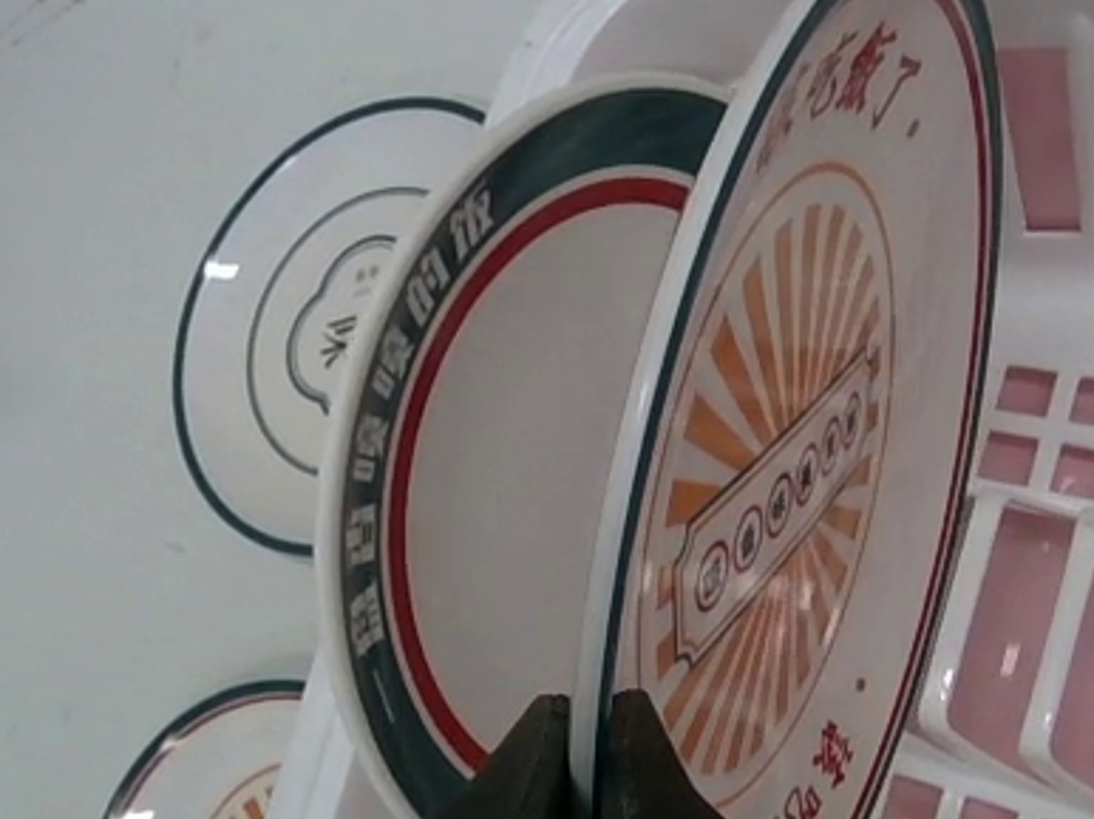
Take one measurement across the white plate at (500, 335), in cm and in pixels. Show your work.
Physical span ≈ 13.5 cm
Edge pixels: (388, 798), (574, 88)
Span in pixels = √((574 − 388)² + (798 − 88)²) = 734 px
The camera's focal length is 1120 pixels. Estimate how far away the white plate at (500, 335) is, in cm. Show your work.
Depth = focal length × physical span / span in pixels = 1120 × 13.5 / 734 = 20.6 cm
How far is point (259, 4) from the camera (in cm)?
49.9
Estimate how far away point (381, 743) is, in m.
0.200
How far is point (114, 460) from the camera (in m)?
0.482
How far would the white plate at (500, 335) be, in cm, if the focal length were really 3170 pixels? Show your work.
Depth = focal length × physical span / span in pixels = 3170 × 13.5 / 734 = 58.3 cm
